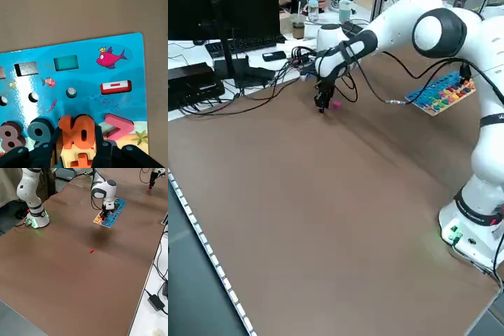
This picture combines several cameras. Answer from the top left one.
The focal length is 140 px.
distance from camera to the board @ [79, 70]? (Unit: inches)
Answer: 5.9 in
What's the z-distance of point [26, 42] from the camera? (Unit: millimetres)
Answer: 150 mm
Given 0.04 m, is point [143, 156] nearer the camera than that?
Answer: no
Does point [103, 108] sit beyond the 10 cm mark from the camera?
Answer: yes
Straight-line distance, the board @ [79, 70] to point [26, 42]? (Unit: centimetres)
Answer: 6.6 cm
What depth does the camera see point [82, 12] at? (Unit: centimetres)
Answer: 13.8 cm
